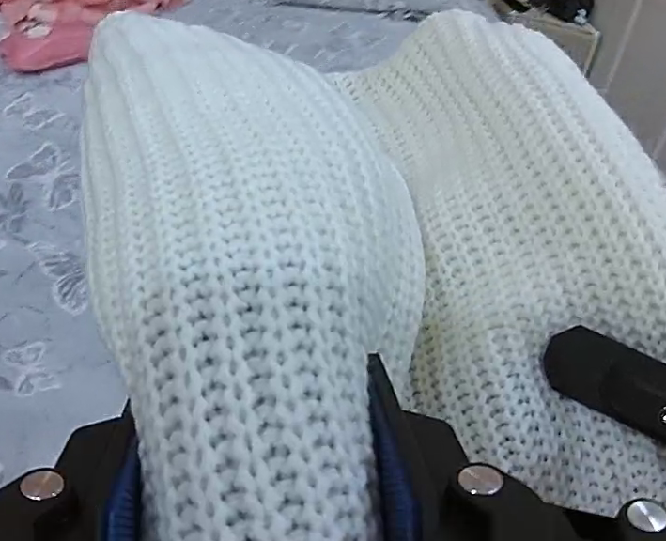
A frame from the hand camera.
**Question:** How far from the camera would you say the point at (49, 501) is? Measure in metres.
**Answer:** 0.071 metres.

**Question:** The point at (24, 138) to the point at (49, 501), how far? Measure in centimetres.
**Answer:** 89.8 centimetres or so.

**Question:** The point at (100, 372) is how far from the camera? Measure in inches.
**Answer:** Estimated at 21.8 inches.

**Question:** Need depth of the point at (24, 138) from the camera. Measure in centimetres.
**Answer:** The camera is 81.0 centimetres from the point at (24, 138).

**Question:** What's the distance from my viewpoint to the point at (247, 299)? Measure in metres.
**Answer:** Maybe 0.103 metres.

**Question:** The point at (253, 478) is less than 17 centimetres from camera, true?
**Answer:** Yep

